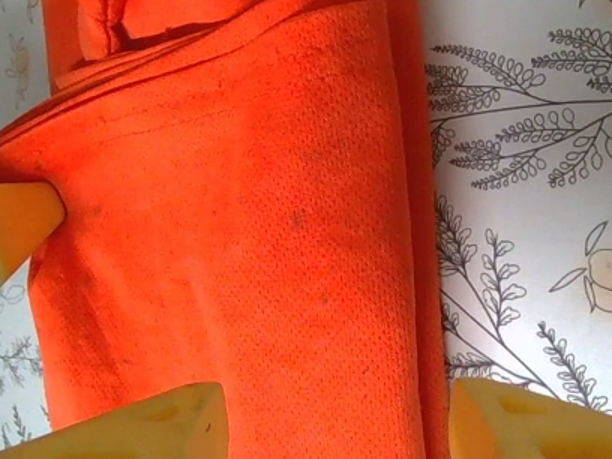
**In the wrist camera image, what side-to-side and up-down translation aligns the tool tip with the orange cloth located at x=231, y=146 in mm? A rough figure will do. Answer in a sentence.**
Depth aside, aligning with the orange cloth needs a move of 27 mm left and 15 mm up.

